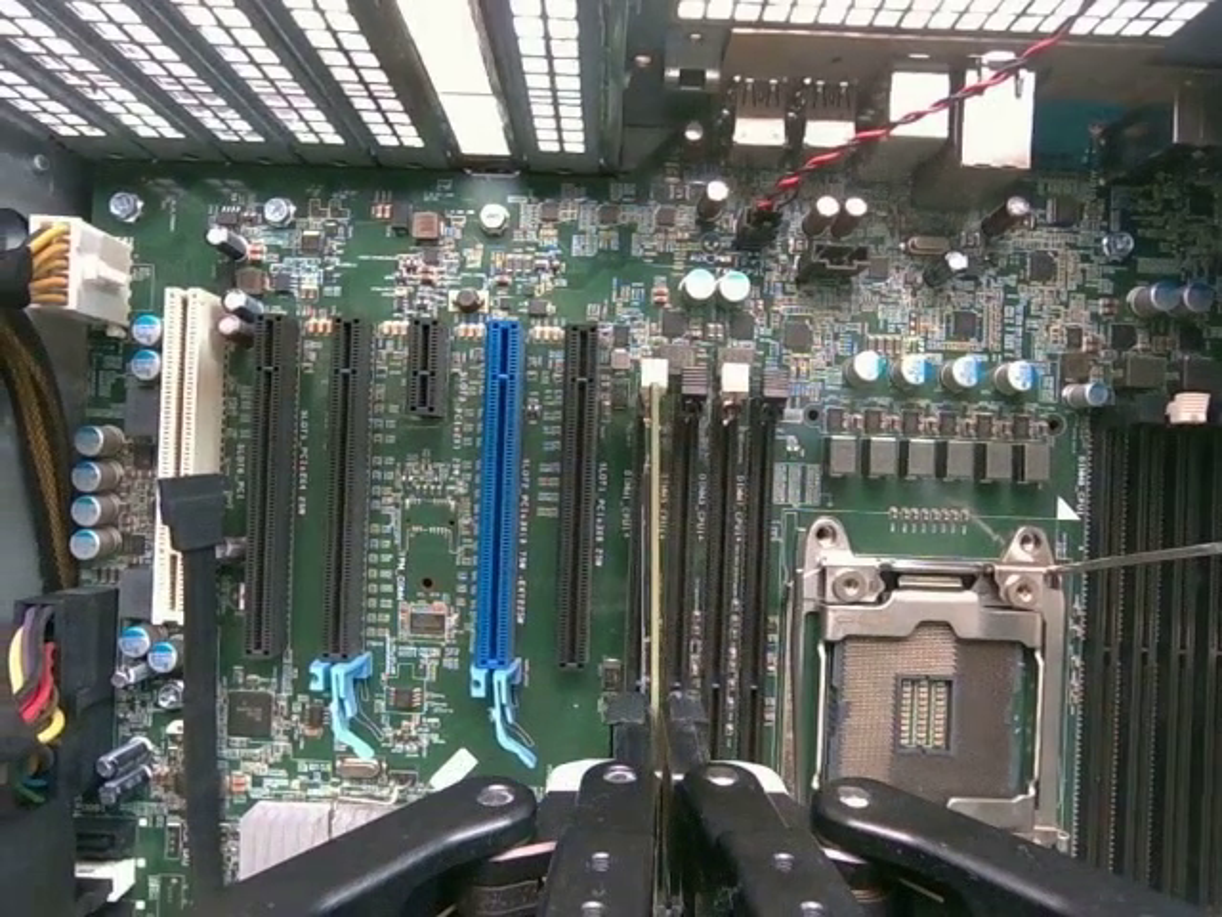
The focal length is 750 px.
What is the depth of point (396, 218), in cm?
20.5
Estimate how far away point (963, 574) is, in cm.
20.2
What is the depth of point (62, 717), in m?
0.165
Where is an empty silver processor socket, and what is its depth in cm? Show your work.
Position in the image: (927, 688)
Edge pixels: (818, 674), (1064, 686)
Size in the image = sqrt((1064 - 818)^2 + (686 - 674)^2) = 246 px
Physical size ≈ 6.8 cm
Distance = focal length * physical size / size in the image = 750 * 6.8 / 246 = 20.7 cm
